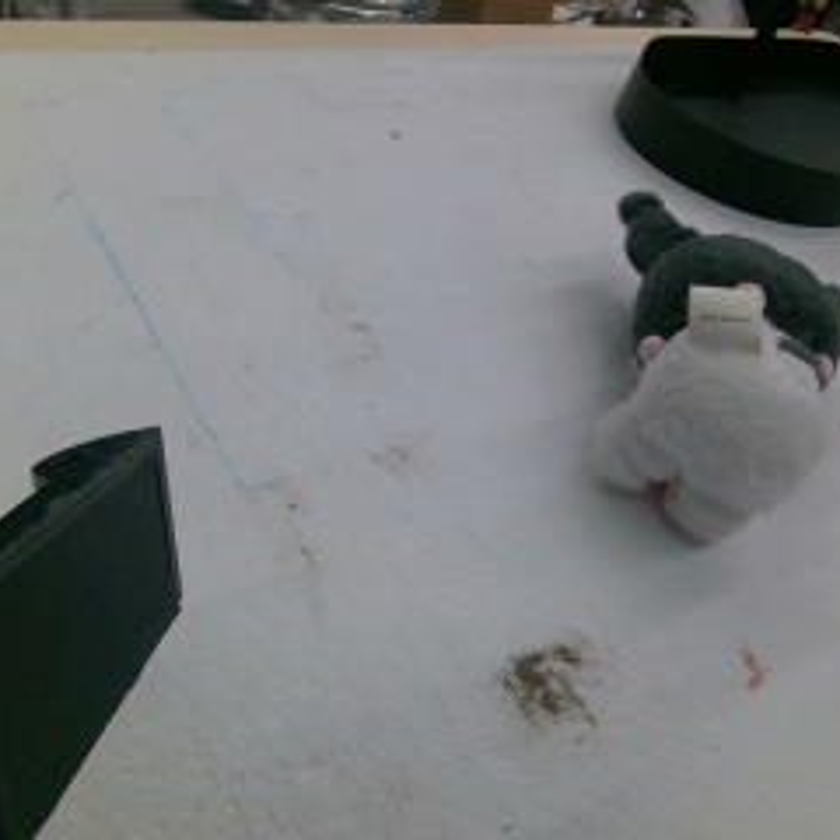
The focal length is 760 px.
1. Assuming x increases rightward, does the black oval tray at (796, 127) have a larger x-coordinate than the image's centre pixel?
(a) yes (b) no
a
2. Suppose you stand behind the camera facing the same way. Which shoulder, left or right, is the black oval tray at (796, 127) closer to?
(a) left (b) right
b
